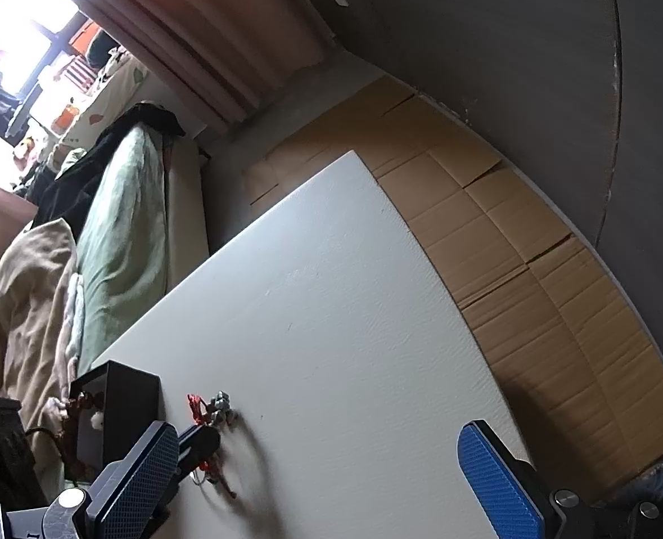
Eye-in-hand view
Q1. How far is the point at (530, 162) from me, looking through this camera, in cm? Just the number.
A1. 63.1

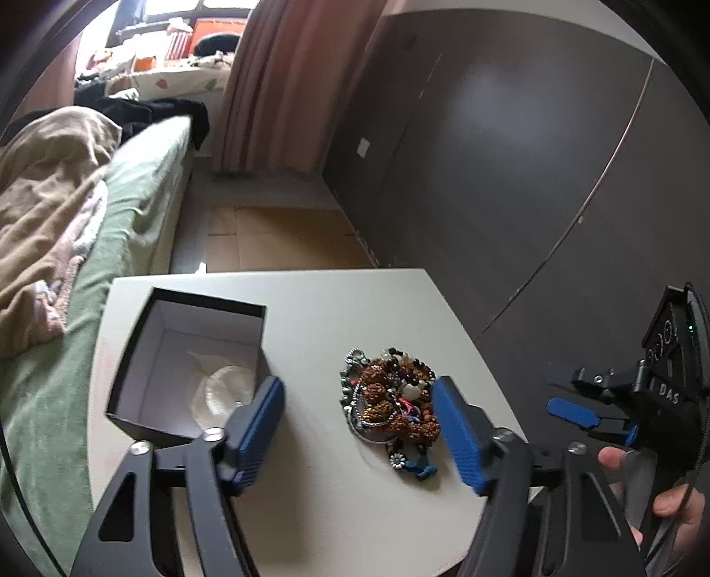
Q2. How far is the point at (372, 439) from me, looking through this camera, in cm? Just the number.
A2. 22.1

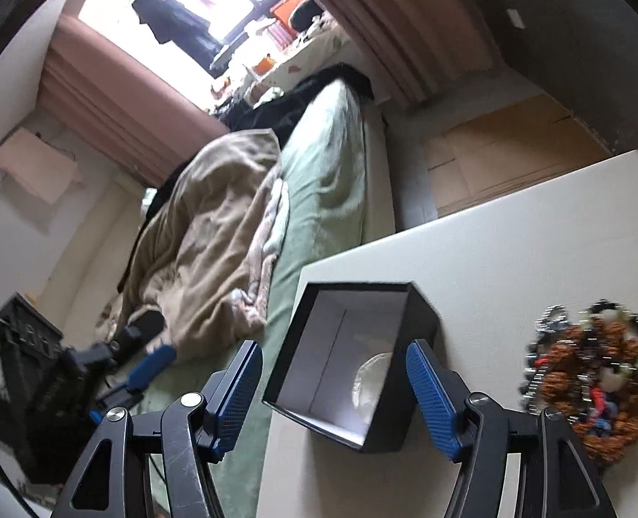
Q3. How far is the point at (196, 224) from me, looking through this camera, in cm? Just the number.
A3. 56.9

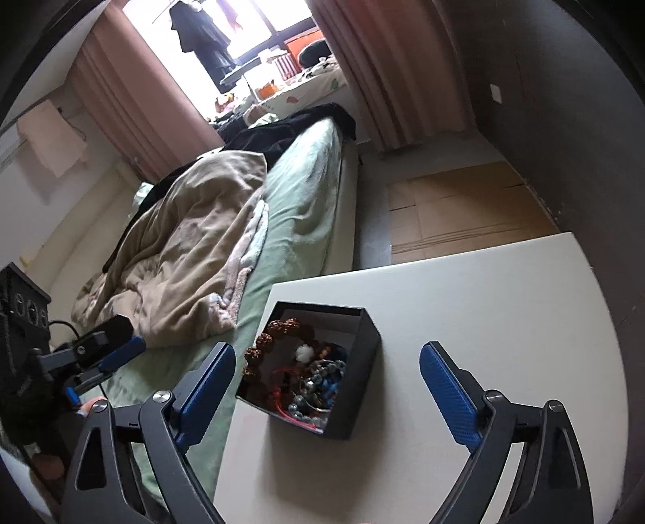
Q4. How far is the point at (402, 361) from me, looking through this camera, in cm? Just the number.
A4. 22.3

